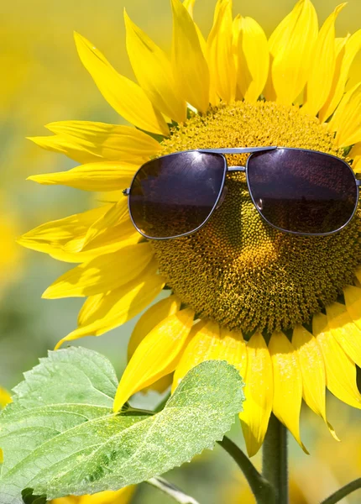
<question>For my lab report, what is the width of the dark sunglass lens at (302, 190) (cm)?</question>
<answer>6 cm</answer>
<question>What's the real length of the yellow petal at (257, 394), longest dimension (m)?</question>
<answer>0.07 m</answer>
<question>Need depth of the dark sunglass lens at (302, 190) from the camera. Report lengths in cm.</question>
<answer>59 cm</answer>
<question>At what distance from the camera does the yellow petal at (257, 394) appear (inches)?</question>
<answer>24 in</answer>
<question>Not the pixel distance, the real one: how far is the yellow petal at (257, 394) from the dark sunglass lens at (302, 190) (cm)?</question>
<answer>12 cm</answer>
